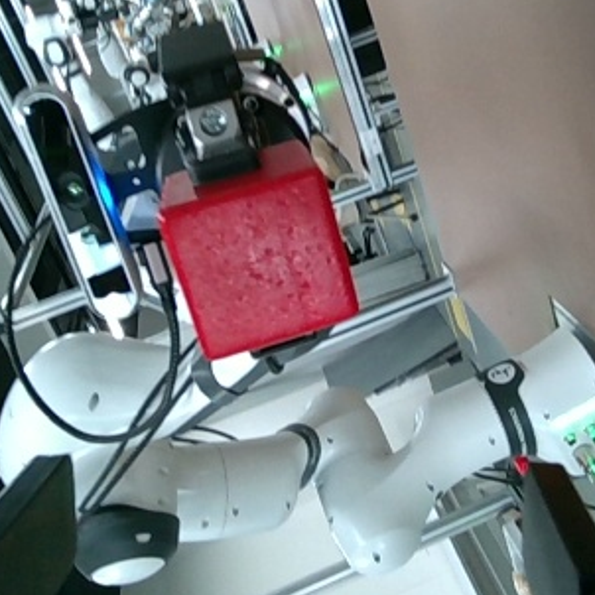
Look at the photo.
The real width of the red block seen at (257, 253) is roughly 1.8 inches.
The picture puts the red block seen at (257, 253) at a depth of 8.4 inches.
